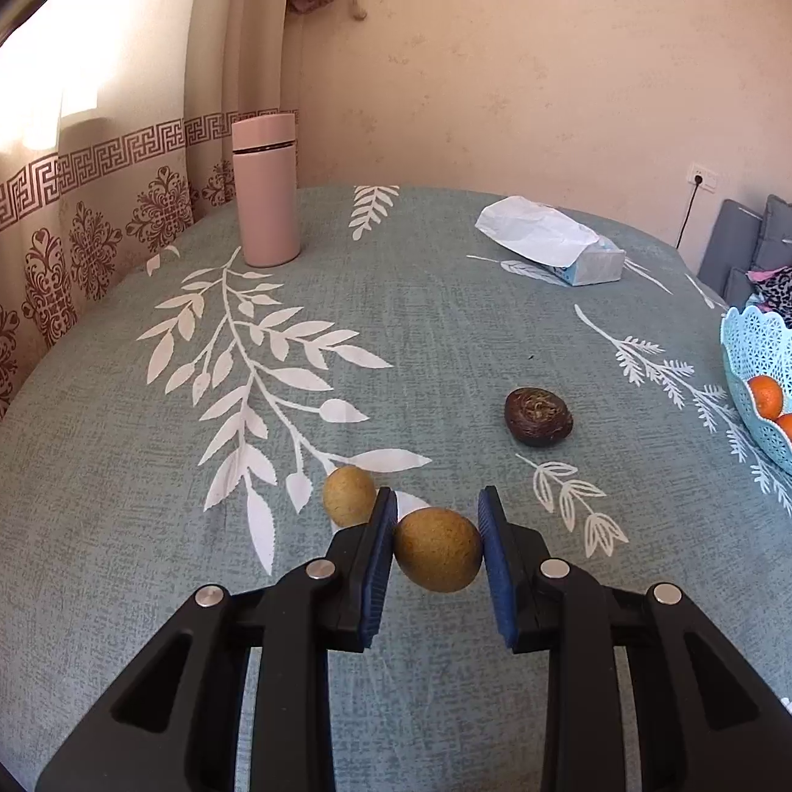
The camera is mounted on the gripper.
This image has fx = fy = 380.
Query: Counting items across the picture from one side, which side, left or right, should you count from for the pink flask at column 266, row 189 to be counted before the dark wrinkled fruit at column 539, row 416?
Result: left
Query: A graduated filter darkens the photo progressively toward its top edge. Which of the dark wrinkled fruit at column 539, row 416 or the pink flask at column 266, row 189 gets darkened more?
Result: the pink flask
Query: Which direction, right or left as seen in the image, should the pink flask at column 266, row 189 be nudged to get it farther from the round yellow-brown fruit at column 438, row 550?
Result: left
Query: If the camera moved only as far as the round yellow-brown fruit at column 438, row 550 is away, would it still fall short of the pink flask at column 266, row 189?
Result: yes
